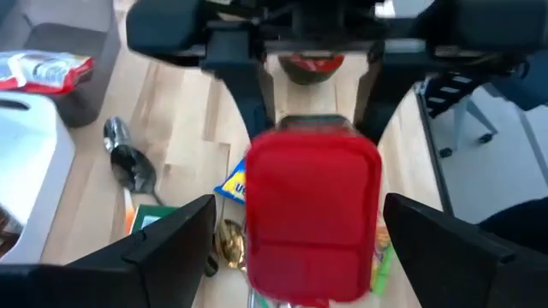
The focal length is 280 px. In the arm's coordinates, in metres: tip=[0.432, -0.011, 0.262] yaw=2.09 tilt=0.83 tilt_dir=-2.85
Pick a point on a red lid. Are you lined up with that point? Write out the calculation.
Red lid: at (312, 213)
Going straight down, the gripper lands at: (302, 205)
Error right in the picture ≈ 0.000 m
Error up in the picture ≈ -0.006 m
Picture right, in the arm's axes = (cos(yaw), sin(yaw)) = (cos(2.09), sin(2.09)) = (-0.496, 0.868)
Picture up, in the arm's axes = (-sin(yaw), cos(yaw)) = (-0.868, -0.496)
Move = error right × picture right + error up × picture up = 0.000 × (-0.496, 0.868) + (-0.006) × (-0.868, -0.496) = (0.005, 0.003) m
Goal = tip + move = (0.432, -0.011) + (0.005, 0.003) = (0.437, -0.008) m
Distance to move = √(0.005² + 0.003²) = 0.006 m
Lined up (within 0.02 m)? 0.006 < 0.02, so yes
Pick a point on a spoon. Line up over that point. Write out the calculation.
Spoon: at (128, 162)
Going straight down, the gripper lands at: (302, 205)
Error right in the picture ≈ -0.143 m
Error up in the picture ≈ 0.115 m
Picture right, in the arm's axes = (cos(yaw), sin(yaw)) = (cos(2.09), sin(2.09)) = (-0.496, 0.868)
Picture up, in the arm's axes = (-sin(yaw), cos(yaw)) = (-0.868, -0.496)
Move = error right × picture right + error up × picture up = -0.143 × (-0.496, 0.868) + 0.115 × (-0.868, -0.496) = (-0.029, -0.181) m
Goal = tip + move = (0.432, -0.011) + (-0.029, -0.181) = (0.403, -0.192) m
Distance to move = √((-0.029)² + (-0.181)²) = 0.183 m
Lined up before the move (within 0.02 m)? 0.183 ≥ 0.02, so no
